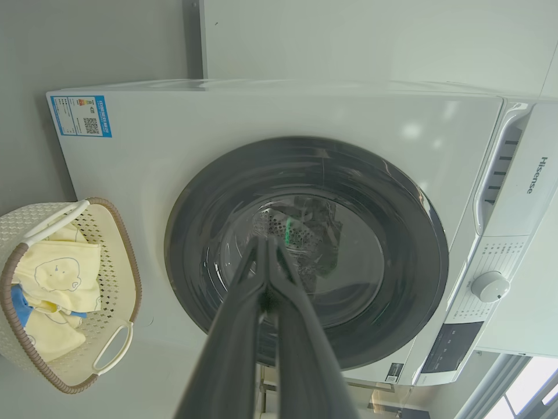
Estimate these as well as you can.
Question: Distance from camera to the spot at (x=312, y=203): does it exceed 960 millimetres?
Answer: no

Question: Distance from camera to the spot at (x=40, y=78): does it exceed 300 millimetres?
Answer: yes

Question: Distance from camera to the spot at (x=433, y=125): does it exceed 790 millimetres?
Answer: no

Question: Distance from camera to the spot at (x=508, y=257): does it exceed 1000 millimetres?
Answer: no

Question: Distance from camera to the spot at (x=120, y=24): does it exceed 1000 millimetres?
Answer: no

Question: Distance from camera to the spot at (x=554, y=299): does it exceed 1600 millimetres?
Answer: no

